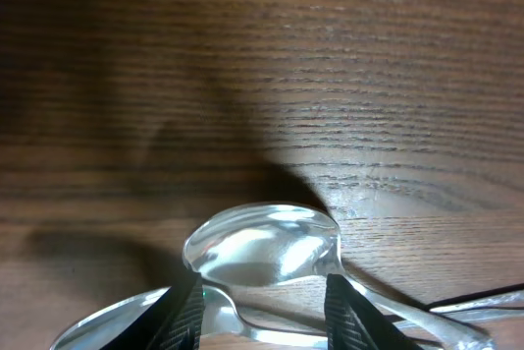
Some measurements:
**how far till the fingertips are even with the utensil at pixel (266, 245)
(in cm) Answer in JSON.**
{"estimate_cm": 2.3}

